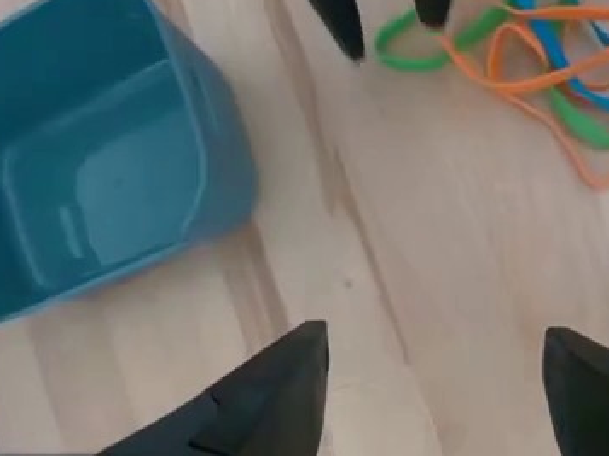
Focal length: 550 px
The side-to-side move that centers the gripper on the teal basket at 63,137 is 17.1 cm left.
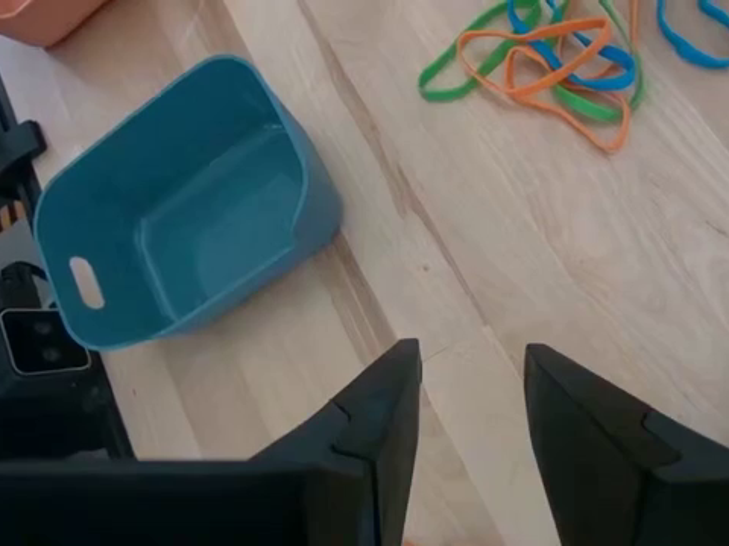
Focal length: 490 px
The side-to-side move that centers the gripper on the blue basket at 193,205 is 15.9 cm left.
